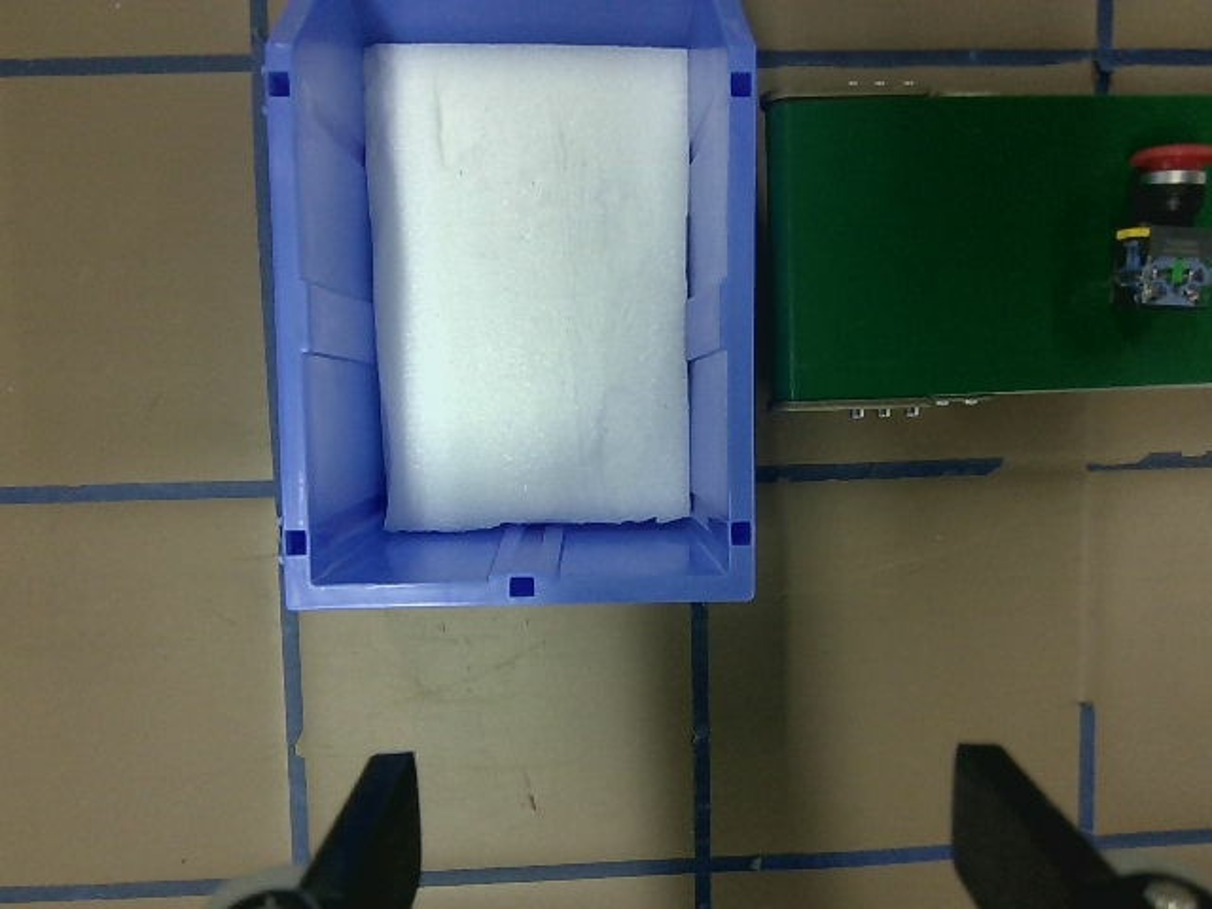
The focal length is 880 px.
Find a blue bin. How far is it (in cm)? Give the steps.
Pixel: (343, 563)
Edge pixels: (275, 304), (750, 304)
Span in pixels = 750 − 275 = 475 px
Actual span ≈ 20.0 cm
Distance = focal length × actual span / span in pixels = 880 × 20.0 / 475 = 37.1 cm
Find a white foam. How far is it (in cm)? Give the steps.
Pixel: (527, 169)
Edge pixels: (527, 46), (527, 521)
Span in pixels = 521 − 46 = 475 px
Actual span ≈ 25.5 cm
Distance = focal length × actual span / span in pixels = 880 × 25.5 / 475 = 47.2 cm
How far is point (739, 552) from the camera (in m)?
0.38
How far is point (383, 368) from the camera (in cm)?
47.3
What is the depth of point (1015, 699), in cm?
54.0
